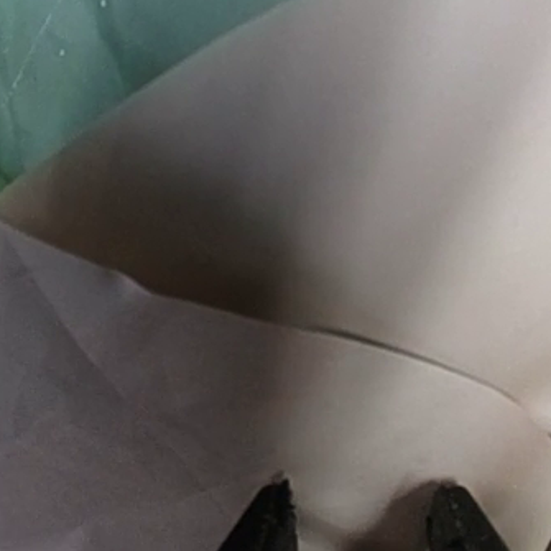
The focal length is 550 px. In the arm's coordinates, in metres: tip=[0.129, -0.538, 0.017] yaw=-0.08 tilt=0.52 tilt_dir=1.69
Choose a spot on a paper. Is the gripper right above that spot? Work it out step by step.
Paper: at (444, 226)
Going straight down, the gripper lands at: (364, 512)
Gap right in the picture ≈ 0.013 m
Gap up in the picture ≈ 0.053 m
Picture right, in the arm's axes = (cos(yaw), sin(yaw)) = (cos(-0.08), sin(-0.08)) = (0.997, -0.080)
Picture up, in the arm's axes = (-sin(yaw), cos(yaw)) = (0.080, 0.997)
Move = gap right × picture right + gap up × picture up = 0.013 × (0.997, -0.080) + 0.053 × (0.080, 0.997) = (0.017, 0.052) m
New position = tip + move = (0.129, -0.538) + (0.017, 0.052) = (0.146, -0.486) m
Distance to move = √(0.017² + 0.052²) = 0.055 m
Lined up (within 0.02 m)? 0.055 ≥ 0.02, so no
